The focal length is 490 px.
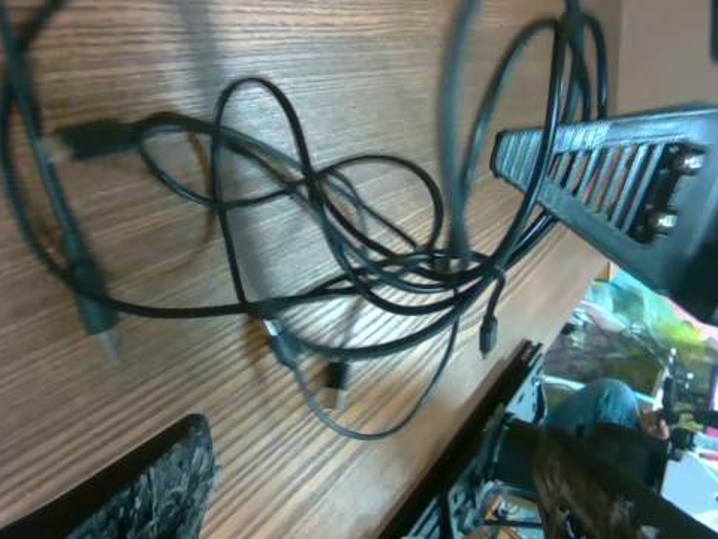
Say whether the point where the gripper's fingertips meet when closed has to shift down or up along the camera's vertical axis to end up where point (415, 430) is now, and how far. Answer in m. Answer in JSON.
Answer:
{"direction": "down", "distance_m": 0.097}

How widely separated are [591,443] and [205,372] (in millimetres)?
334

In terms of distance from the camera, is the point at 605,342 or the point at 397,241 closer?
the point at 397,241

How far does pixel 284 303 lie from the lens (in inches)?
10.39

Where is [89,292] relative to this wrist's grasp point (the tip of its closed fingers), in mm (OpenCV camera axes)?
(-105, -25, 91)

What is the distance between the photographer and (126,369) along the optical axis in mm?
202

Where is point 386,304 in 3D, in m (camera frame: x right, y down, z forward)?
(0.019, 0.024, 0.338)

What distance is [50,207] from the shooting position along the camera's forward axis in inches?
6.79

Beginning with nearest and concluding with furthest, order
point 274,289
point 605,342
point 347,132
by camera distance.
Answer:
point 274,289
point 347,132
point 605,342

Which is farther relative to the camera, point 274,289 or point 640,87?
point 640,87

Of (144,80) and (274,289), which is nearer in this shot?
(144,80)

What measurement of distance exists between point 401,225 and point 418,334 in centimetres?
9.1

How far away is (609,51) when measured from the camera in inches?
26.89

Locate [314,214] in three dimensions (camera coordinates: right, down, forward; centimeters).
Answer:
(-2.4, -3.0, 27.1)

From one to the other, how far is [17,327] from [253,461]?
13.9 cm

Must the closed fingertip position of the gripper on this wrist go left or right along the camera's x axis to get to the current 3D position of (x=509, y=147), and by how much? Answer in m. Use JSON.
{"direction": "right", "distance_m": 0.051}

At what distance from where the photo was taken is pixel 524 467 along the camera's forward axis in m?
0.436

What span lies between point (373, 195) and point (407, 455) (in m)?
0.217

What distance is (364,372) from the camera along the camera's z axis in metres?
0.329

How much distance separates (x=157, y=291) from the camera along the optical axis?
207 millimetres

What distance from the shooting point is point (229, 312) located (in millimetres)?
237

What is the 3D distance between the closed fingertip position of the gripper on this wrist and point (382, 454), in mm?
285

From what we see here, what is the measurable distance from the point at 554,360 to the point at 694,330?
0.679 metres

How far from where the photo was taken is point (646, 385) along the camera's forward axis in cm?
209.9

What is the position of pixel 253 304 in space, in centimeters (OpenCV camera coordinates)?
(-5.3, 1.8, 24.8)

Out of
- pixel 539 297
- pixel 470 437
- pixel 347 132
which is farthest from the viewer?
pixel 539 297

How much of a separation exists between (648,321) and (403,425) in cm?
237.7
